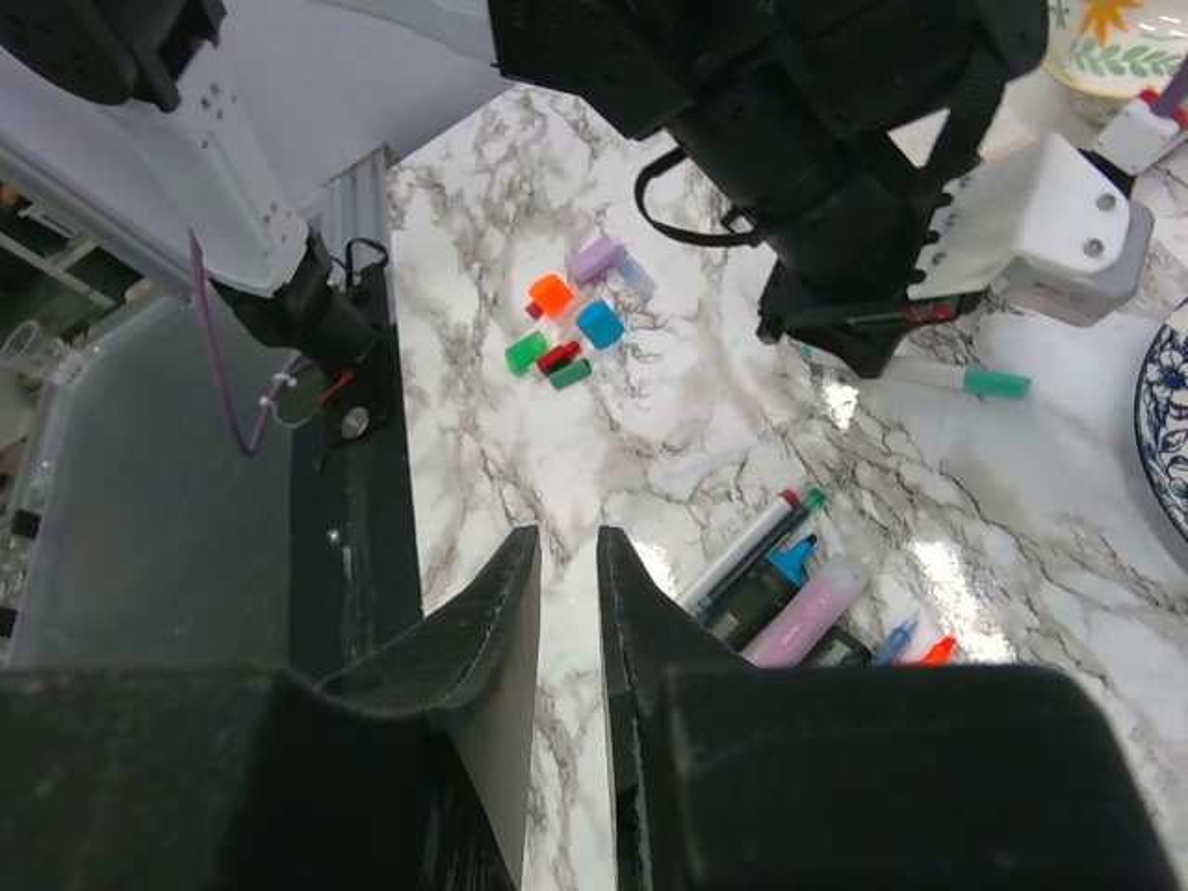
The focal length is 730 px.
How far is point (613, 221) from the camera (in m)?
0.59
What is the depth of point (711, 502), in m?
0.44
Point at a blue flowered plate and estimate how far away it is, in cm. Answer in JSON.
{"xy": [1161, 403], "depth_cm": 33.4}
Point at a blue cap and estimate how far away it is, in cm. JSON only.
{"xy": [789, 561], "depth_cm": 38.8}
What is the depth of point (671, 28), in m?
0.22
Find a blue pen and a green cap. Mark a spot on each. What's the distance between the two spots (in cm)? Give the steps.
Blue pen: at (901, 639), depth ~ 35.3 cm
Green cap: at (522, 353), depth ~ 55.4 cm
Offset in the image plane ~ 26.3 cm
Depth offset = 55.4 - 35.3 = 20.1 cm
Total distance = sqrt(offset in the image plane**2 + depth offset**2) = sqrt(26.3**2 + 20.1**2) = 33.1 cm
